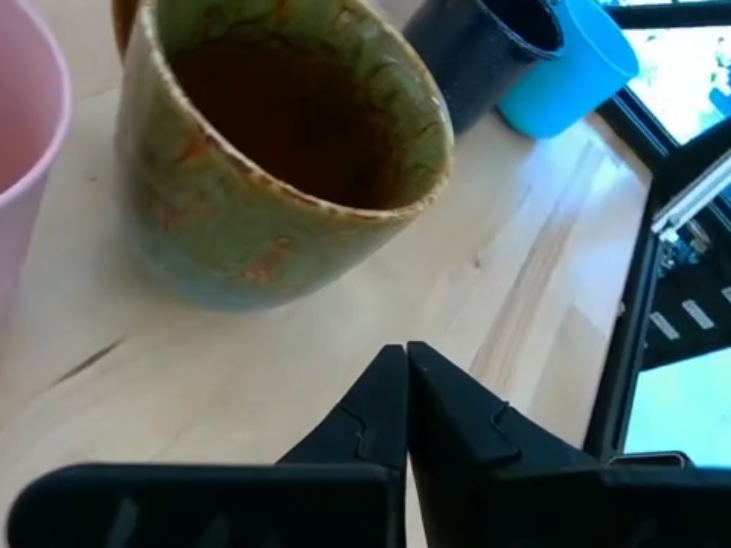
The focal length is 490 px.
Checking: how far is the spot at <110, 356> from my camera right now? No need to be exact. 19 centimeters
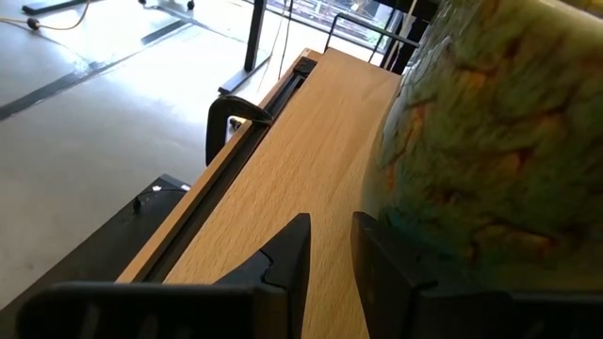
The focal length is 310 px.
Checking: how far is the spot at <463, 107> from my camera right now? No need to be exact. 8 centimeters
